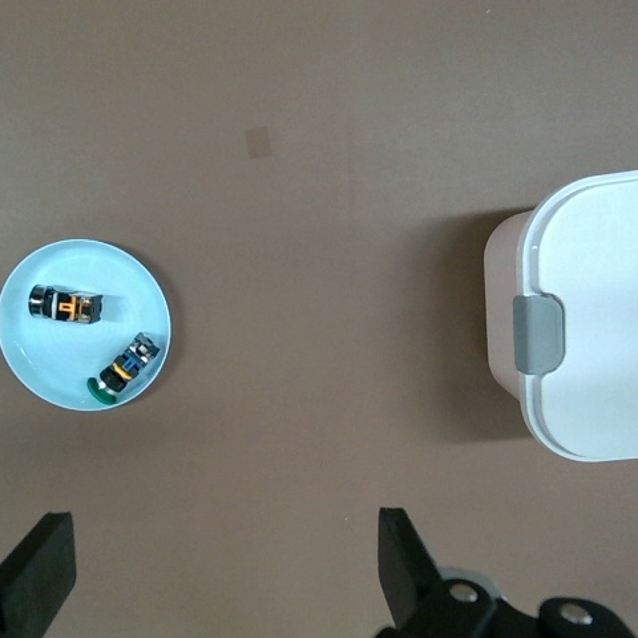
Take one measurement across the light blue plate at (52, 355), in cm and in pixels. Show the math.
Physical size ≈ 18.5 cm
Opposite edges: (83, 239), (83, 410)
Apparent size = 410 - 239 = 171 px
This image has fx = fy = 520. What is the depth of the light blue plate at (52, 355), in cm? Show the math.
Distance from the camera = focal length × physical size / apparent size = 520 × 18.5 / 171 = 56.3 cm
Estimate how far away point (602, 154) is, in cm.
53.8
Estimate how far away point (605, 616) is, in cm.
9.4
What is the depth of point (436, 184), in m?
0.543
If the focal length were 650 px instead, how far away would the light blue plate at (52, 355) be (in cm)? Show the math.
Distance from the camera = focal length × physical size / apparent size = 650 × 18.5 / 171 = 70.3 cm
